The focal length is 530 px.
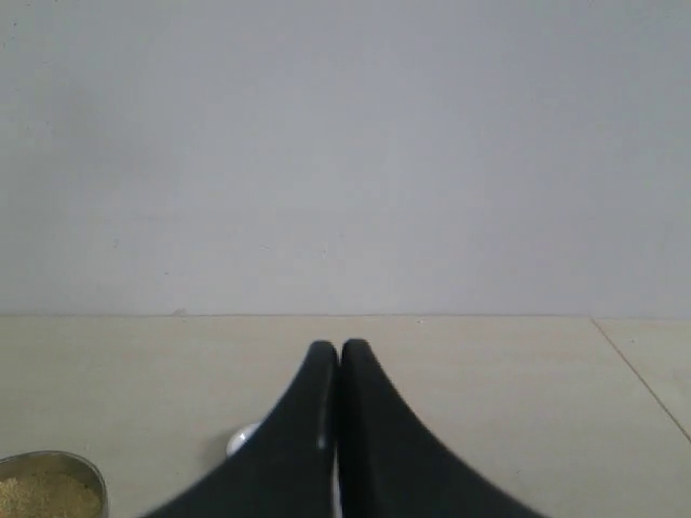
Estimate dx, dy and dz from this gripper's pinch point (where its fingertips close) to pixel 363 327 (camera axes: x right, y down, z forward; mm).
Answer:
(29, 96, 621)

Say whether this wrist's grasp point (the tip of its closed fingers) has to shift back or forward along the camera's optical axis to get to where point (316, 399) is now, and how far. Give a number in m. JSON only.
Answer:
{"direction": "back", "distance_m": 0.032}

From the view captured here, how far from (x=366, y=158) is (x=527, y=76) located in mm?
207

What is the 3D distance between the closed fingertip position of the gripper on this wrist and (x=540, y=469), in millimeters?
471

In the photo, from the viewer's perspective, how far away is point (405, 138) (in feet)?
2.128

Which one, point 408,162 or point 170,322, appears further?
point 170,322

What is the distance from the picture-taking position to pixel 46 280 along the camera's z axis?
0.742m

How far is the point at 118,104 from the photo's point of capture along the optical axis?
634 millimetres

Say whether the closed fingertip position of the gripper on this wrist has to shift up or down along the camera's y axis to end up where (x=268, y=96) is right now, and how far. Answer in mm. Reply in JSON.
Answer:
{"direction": "up", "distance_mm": 196}

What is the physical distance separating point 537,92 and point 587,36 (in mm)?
76

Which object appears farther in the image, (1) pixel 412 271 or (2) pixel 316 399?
(1) pixel 412 271

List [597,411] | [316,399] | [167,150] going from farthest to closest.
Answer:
[167,150] > [597,411] > [316,399]

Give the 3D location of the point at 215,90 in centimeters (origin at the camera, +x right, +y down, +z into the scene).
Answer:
(-14.9, -17.0, 62.5)

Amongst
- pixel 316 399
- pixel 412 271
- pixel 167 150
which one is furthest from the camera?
pixel 412 271

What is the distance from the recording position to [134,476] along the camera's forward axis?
506 millimetres

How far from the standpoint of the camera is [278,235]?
0.707m

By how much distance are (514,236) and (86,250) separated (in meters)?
0.571

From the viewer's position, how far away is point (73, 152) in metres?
0.661

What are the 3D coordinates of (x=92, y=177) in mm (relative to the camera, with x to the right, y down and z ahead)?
(-315, -73, 675)

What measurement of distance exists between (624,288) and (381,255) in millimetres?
337

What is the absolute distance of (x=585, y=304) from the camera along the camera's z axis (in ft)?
2.457

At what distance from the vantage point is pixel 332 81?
0.620m

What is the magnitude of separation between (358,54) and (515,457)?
1.493ft

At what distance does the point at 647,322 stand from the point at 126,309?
733 millimetres

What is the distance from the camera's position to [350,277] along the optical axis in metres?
0.733

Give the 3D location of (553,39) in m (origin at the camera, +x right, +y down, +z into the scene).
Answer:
(0.234, -0.218, 0.597)

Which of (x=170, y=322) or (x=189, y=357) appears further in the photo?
(x=170, y=322)
